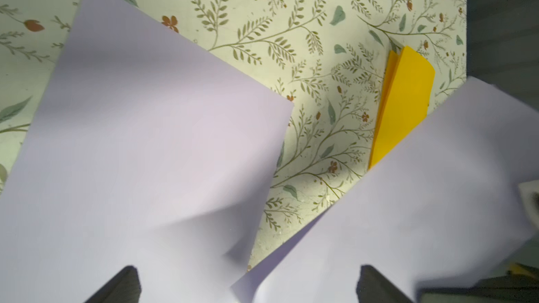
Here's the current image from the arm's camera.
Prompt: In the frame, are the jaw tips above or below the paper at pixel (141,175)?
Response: Below.

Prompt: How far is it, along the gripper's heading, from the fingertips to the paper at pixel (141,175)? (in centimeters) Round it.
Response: 10 cm.

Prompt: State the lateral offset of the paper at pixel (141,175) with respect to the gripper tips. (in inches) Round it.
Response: Left by 3 in.

